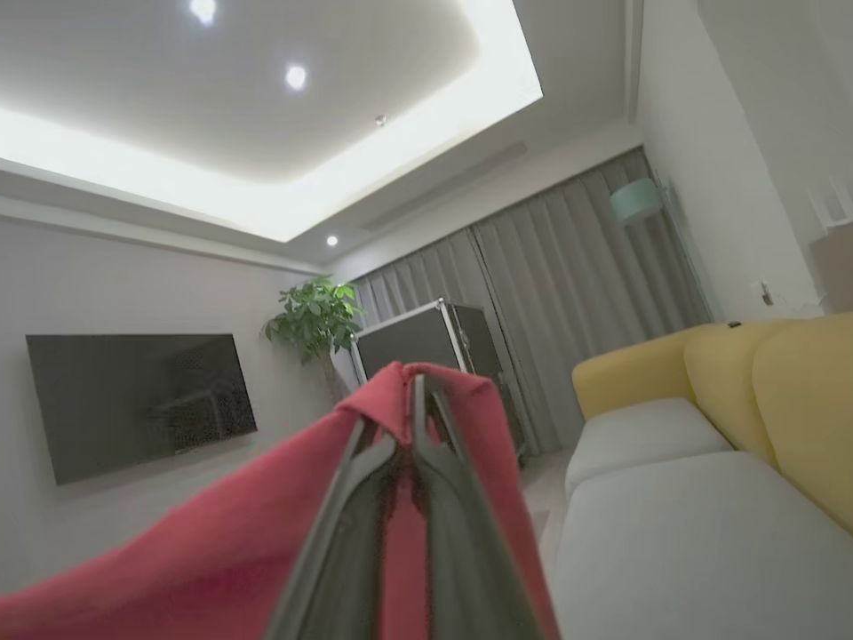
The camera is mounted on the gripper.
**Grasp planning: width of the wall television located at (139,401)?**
2.3 ft

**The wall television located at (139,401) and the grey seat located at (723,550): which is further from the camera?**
the wall television

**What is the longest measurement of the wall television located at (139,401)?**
3.9 ft

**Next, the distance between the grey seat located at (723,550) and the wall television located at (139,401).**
8.3 ft

